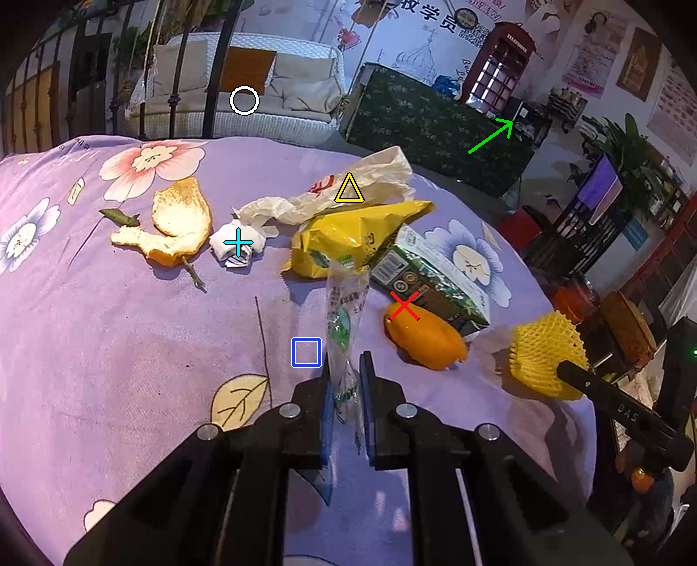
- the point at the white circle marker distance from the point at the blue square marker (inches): 57
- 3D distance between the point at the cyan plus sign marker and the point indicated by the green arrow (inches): 118
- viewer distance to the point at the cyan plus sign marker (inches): 8
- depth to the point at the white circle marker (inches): 41
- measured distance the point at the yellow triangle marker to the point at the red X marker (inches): 5
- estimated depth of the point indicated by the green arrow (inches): 77
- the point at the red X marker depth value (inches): 9
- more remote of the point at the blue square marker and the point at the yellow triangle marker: point at the yellow triangle marker
